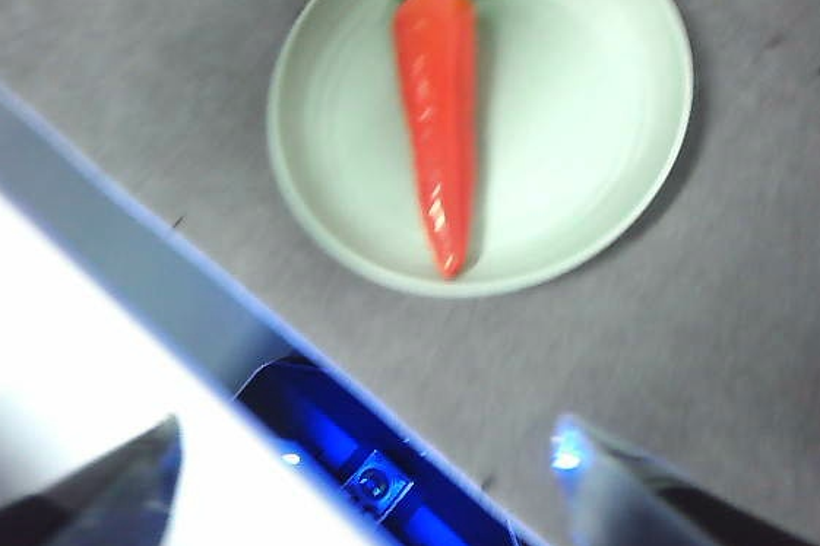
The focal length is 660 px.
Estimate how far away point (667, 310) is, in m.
0.30
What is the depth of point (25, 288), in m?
0.39
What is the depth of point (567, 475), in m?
0.30
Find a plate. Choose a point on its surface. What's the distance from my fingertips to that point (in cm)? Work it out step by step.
Where the fingertips would meet: at (373, 434), depth: about 13.4 cm
Plate: at (582, 151), depth: about 32.0 cm
Forward = object depth - fingertip depth = 32.0 - 13.4 = 18.6 cm
Right of the fingertips: about 10.1 cm
Down from the fingertips: about -10.2 cm
Total distance = sqrt(forward^2 + right^2 + down^2) = sqrt(18.6^2 + 10.1^2 + (-10.2)^2) = 23.5 cm
